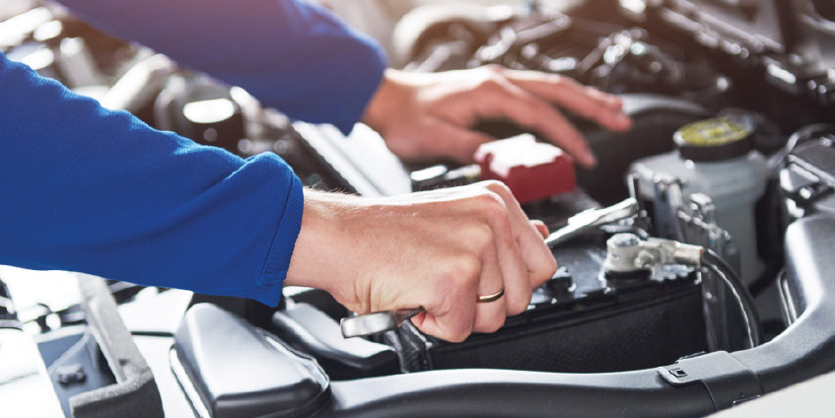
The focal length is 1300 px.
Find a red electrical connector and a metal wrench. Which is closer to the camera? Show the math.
Red electrical connector: pixel (527, 167), depth ~ 80.8 cm
Metal wrench: pixel (555, 239), depth ~ 72.8 cm
Depths: 72.8 < 80.8
Answer: metal wrench
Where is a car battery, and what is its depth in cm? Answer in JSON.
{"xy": [580, 321], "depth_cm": 70.1}
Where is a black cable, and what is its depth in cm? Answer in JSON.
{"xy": [737, 295], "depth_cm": 69.8}
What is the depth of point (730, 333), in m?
0.74
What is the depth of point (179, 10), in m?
1.02
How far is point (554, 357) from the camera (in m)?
0.70
